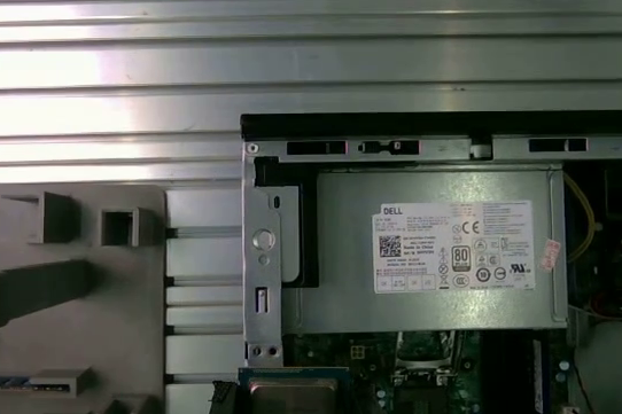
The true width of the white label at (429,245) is 4 cm.
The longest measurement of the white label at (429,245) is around 8 cm.
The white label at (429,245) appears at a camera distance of 22 cm.
